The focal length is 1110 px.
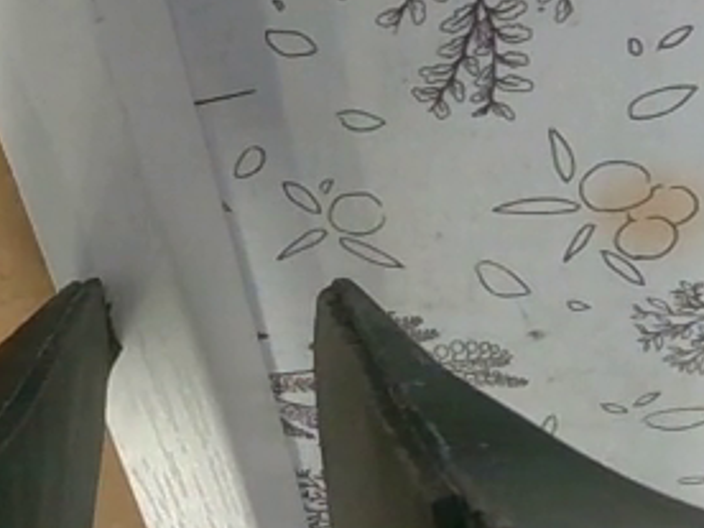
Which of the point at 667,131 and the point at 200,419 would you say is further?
the point at 200,419

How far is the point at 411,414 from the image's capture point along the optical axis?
97 mm

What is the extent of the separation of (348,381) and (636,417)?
0.084m

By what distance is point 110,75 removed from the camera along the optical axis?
0.140 m

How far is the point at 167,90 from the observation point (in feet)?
0.494

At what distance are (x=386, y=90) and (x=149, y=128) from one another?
33mm

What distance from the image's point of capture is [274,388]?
0.189m

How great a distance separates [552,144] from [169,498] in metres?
0.089

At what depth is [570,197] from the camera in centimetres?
16.1

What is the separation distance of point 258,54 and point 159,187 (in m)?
0.023

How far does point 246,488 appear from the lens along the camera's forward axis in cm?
19.1

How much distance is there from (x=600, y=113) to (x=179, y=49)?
0.191 feet

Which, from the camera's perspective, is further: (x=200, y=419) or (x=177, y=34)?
(x=200, y=419)

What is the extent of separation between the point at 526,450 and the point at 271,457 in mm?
109

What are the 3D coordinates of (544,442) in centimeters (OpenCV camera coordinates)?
(1.5, 1.4, 9.3)

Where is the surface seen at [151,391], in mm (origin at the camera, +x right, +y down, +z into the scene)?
(-32, 20, 175)

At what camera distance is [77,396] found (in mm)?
118

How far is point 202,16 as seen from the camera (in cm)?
14.8

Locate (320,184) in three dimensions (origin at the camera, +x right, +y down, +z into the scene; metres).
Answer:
(-0.005, -0.012, 0.163)

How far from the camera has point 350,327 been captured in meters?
0.121

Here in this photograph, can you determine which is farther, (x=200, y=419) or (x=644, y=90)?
(x=200, y=419)
